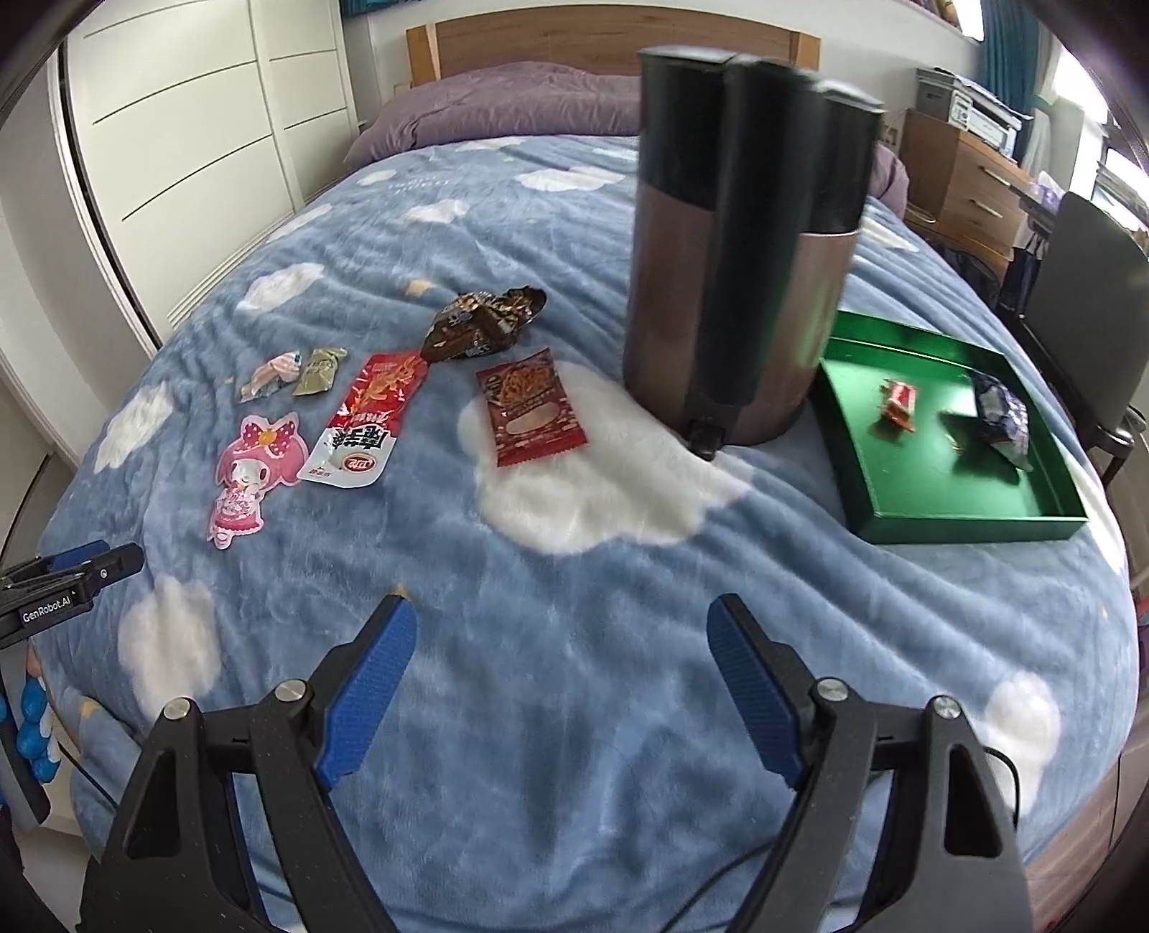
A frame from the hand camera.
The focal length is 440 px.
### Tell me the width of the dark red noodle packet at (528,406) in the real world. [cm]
around 5.3 centimeters

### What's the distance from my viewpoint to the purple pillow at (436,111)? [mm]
around 891 millimeters

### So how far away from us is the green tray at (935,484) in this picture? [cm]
around 24.5 centimeters

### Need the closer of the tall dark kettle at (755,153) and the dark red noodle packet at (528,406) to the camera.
the tall dark kettle

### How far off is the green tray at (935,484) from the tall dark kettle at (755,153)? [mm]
around 286 millimeters

